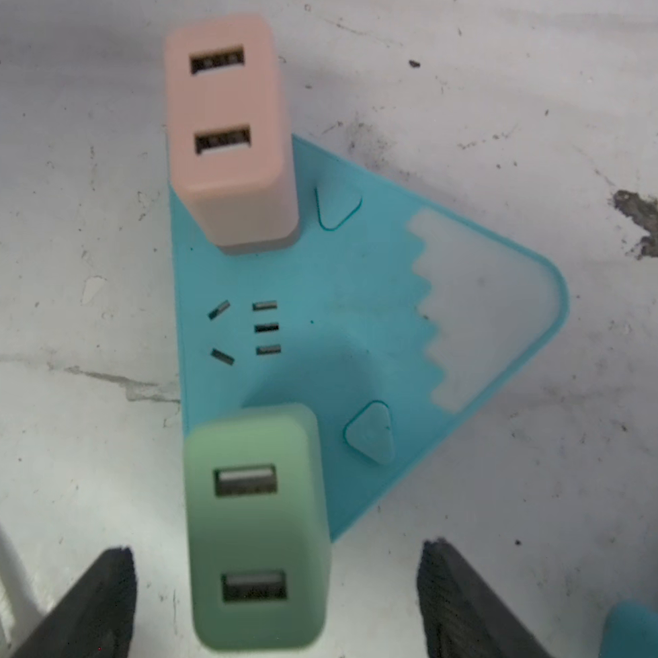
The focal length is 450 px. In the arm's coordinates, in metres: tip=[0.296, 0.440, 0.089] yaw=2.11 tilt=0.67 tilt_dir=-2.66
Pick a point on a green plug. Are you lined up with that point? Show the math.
Green plug: at (255, 527)
Spot straight below the gripper: (268, 568)
Offset right in the picture ≈ -0.003 m
Offset up in the picture ≈ 0.009 m
Picture right, in the arm's axes = (cos(yaw), sin(yaw)) = (cos(2.11), sin(2.11)) = (-0.513, 0.858)
Picture up, in the arm's axes = (-sin(yaw), cos(yaw)) = (-0.858, -0.513)
Move = offset right · picture right + offset up · picture up = -0.003 · (-0.513, 0.858) + 0.009 · (-0.858, -0.513) = (-0.006, -0.007) m
Goal = tip + move = (0.296, 0.440) + (-0.006, -0.007) = (0.290, 0.433) m
Distance to move = √((-0.006)² + (-0.007)²) = 0.009 m
Lined up (within 0.02 m)? 0.009 < 0.02, so yes
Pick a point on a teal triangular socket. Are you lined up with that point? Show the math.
Teal triangular socket: at (333, 318)
Spot straight below the gripper: (268, 568)
Offset right in the picture ≈ 0.021 m
Offset up in the picture ≈ 0.055 m
Picture right, in the arm's axes = (cos(yaw), sin(yaw)) = (cos(2.11), sin(2.11)) = (-0.513, 0.858)
Picture up, in the arm's axes = (-sin(yaw), cos(yaw)) = (-0.858, -0.513)
Move = offset right · picture right + offset up · picture up = 0.021 · (-0.513, 0.858) + 0.055 · (-0.858, -0.513) = (-0.058, -0.010) m
Goal = tip + move = (0.296, 0.440) + (-0.058, -0.010) = (0.238, 0.430) m
Distance to move = √((-0.058)² + (-0.010)²) = 0.059 m
Lined up (within 0.02 m)? 0.059 ≥ 0.02, so no
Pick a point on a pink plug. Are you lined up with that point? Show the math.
Pink plug: at (228, 130)
Spot straight below the gripper: (268, 568)
Offset right in the picture ≈ -0.009 m
Offset up in the picture ≈ 0.086 m
Picture right, in the arm's axes = (cos(yaw), sin(yaw)) = (cos(2.11), sin(2.11)) = (-0.513, 0.858)
Picture up, in the arm's axes = (-sin(yaw), cos(yaw)) = (-0.858, -0.513)
Move = offset right · picture right + offset up · picture up = -0.009 · (-0.513, 0.858) + 0.086 · (-0.858, -0.513) = (-0.069, -0.052) m
Goal = tip + move = (0.296, 0.440) + (-0.069, -0.052) = (0.227, 0.388) m
Distance to move = √((-0.069)² + (-0.052)²) = 0.086 m
Lined up (within 0.02 m)? 0.086 ≥ 0.02, so no
